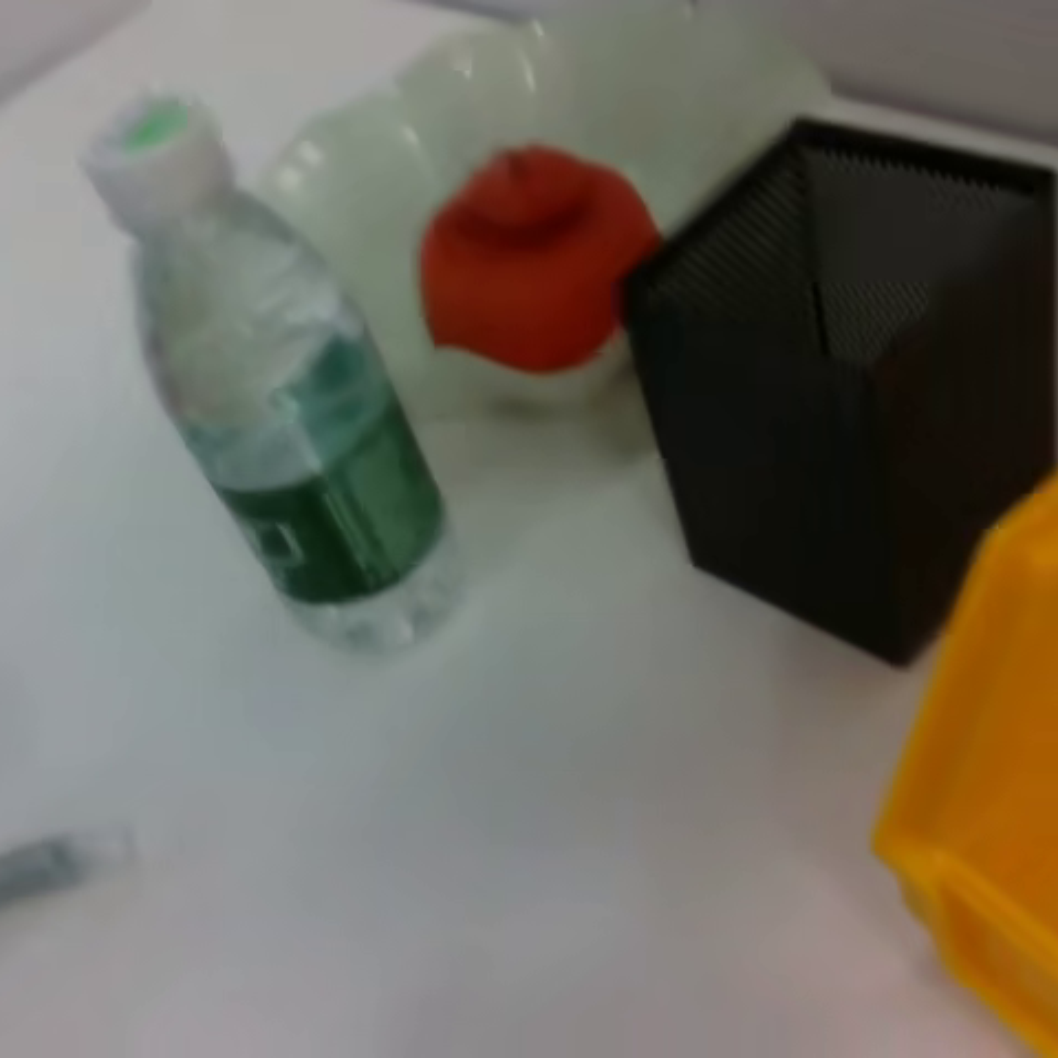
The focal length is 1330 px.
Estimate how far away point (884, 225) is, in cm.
34.3
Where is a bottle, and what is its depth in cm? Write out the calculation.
Position in the image: (300, 463)
Edges: (120, 112), (419, 635)
Size in the image = √((419 − 120)² + (635 − 112)²) = 602 px
Real size ≈ 17.4 cm
Depth = focal length × real size ÷ size in the image = 1330 × 17.4 ÷ 602 = 38.4 cm
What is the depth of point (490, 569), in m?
0.42
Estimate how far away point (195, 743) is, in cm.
41.4
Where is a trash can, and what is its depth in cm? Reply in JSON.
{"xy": [1003, 838], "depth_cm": 25.1}
